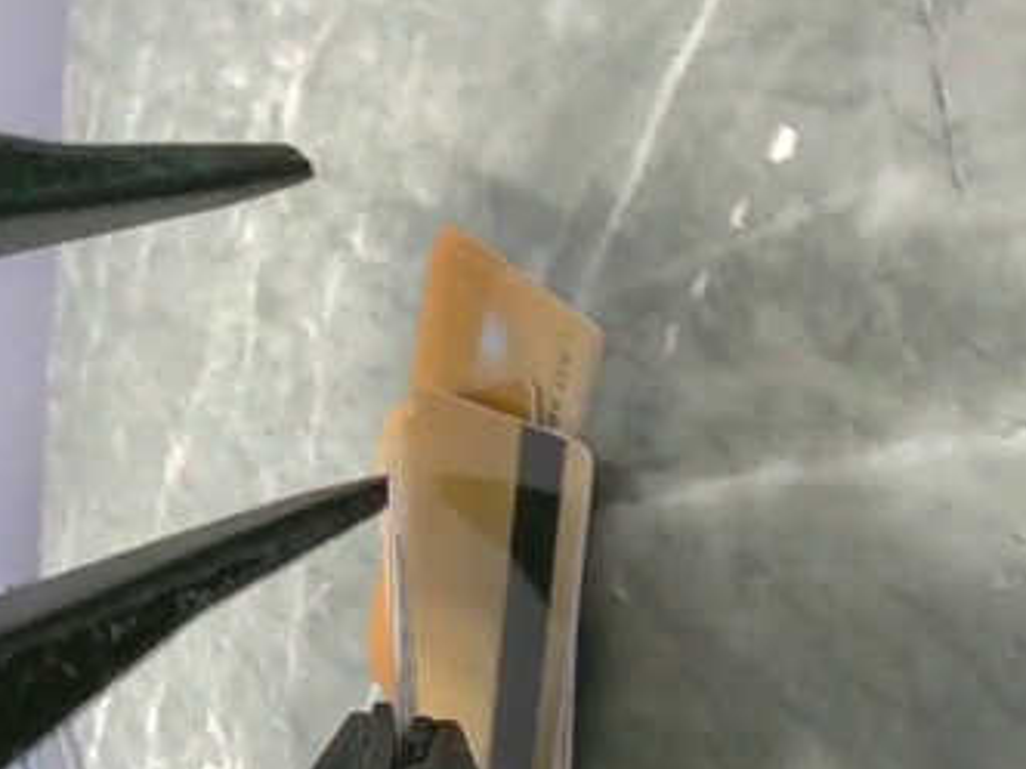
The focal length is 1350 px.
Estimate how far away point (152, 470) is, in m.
0.412
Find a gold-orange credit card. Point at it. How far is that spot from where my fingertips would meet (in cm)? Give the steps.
Where the fingertips would meet: pixel (404, 746), depth ≈ 14.9 cm
Gold-orange credit card: pixel (492, 477), depth ≈ 18.5 cm
Forward = object depth − fingertip depth = 18.5 − 14.9 = 3.6 cm
Right of the fingertips ≈ 1.1 cm
Down from the fingertips ≈ -3.2 cm
Straight-line distance = √(forward² + right² + down²) = √(3.6² + 1.1² + (-3.2)²) = 4.9 cm
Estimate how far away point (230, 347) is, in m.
0.338
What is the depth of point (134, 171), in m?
0.187
